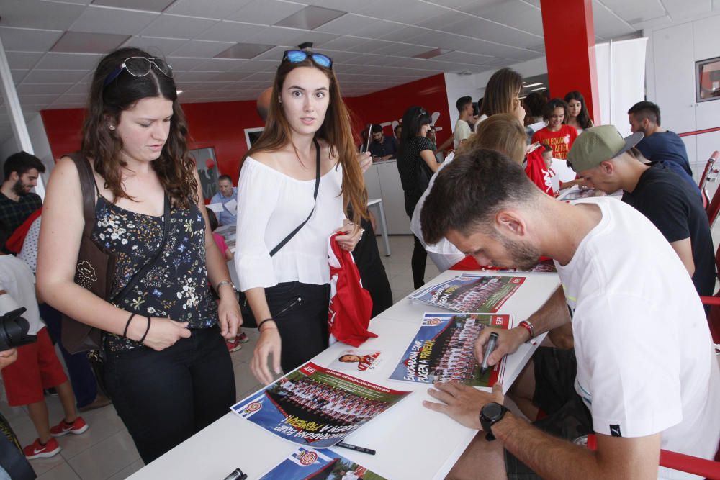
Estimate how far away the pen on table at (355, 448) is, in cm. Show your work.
Endpoints: (336, 443), (375, 453)
Physical span: about 8.3 cm
Apparent span = sqrt((375 - 336)^2 + (453 - 443)^2) = 40 px
Focal length: about 420 px
Depth = focal length * physical span / apparent span = 420 * 8.3 / 40 = 87.2 cm
